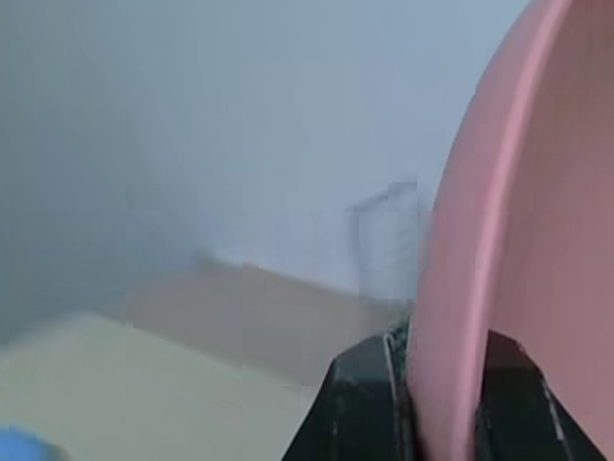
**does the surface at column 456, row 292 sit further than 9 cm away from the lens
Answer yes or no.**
no

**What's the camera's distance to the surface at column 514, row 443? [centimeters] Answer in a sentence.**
The surface at column 514, row 443 has a depth from the camera of 6.3 cm.

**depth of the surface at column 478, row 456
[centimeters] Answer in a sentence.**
The estimated depth of the surface at column 478, row 456 from the camera is 6.4 cm.

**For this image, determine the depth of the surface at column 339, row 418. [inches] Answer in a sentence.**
The surface at column 339, row 418 appears at a camera distance of 2.6 in.

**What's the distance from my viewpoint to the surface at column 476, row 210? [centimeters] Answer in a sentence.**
The surface at column 476, row 210 lies at roughly 7.2 cm from the camera.

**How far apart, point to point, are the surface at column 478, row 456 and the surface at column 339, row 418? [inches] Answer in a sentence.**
A straight line from the surface at column 478, row 456 to the surface at column 339, row 418 would be 0.5 in long.

